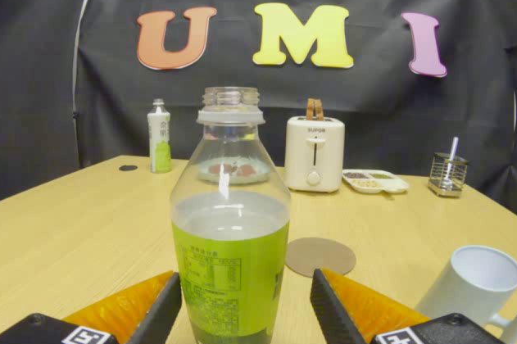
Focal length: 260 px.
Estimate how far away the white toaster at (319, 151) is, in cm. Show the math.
Actual size ≈ 11.9 cm
Opposite edges: (285, 150), (342, 153)
Size in pixels = √((342 − 285)² + (153 − 150)²) = 57 px
Distance = focal length × actual size / size in pixels = 260 × 11.9 / 57 = 54.3 cm
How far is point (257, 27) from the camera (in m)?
0.786
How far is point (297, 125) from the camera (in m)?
0.522
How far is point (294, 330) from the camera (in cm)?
18.1
